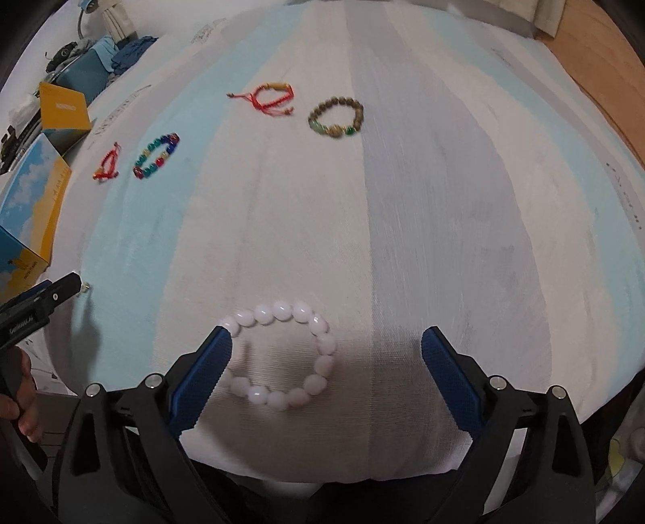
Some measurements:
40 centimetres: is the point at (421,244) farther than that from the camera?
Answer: no
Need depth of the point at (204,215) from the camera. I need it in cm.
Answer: 18.0 centimetres
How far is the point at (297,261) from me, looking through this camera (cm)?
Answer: 16.2 centimetres
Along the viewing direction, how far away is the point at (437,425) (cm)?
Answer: 11.7 centimetres
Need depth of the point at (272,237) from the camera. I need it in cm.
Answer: 16.9 centimetres
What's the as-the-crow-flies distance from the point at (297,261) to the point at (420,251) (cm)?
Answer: 8.3 centimetres
